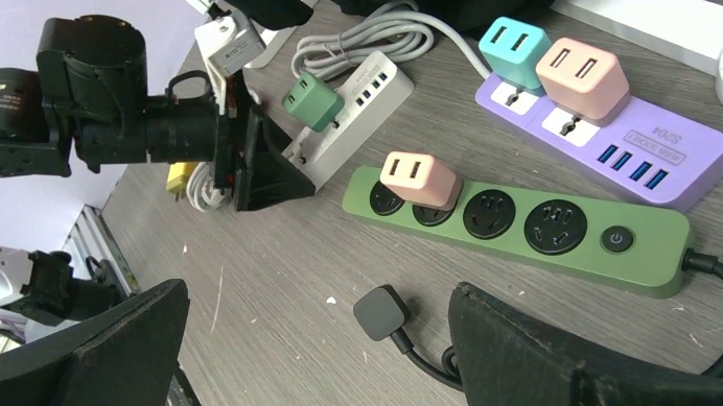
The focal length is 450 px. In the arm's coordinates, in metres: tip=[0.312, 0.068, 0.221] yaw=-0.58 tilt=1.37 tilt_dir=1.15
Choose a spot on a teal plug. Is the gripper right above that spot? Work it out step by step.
Teal plug: at (515, 43)
Spot straight below the gripper: (511, 368)
Error right in the picture ≈ 0.061 m
Error up in the picture ≈ 0.186 m
Picture right, in the arm's axes = (cos(yaw), sin(yaw)) = (cos(-0.58), sin(-0.58)) = (0.836, -0.548)
Picture up, in the arm's axes = (-sin(yaw), cos(yaw)) = (0.548, 0.836)
Move = error right × picture right + error up × picture up = 0.061 × (0.836, -0.548) + 0.186 × (0.548, 0.836) = (0.153, 0.122) m
New position = tip + move = (0.312, 0.068) + (0.153, 0.122) = (0.465, 0.190) m
Distance to move = √(0.153² + 0.122²) = 0.196 m
Lined up (within 0.02 m)? 0.196 ≥ 0.02, so no
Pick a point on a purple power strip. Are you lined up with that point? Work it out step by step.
Purple power strip: at (656, 157)
Spot straight below the gripper: (511, 368)
Error right in the picture ≈ 0.111 m
Error up in the picture ≈ 0.101 m
Picture right, in the arm's axes = (cos(yaw), sin(yaw)) = (cos(-0.58), sin(-0.58)) = (0.836, -0.548)
Picture up, in the arm's axes = (-sin(yaw), cos(yaw)) = (0.548, 0.836)
Move = error right × picture right + error up × picture up = 0.111 × (0.836, -0.548) + 0.101 × (0.548, 0.836) = (0.148, 0.024) m
New position = tip + move = (0.312, 0.068) + (0.148, 0.024) = (0.460, 0.092) m
Distance to move = √(0.148² + 0.024²) = 0.150 m
Lined up (within 0.02 m)? 0.150 ≥ 0.02, so no
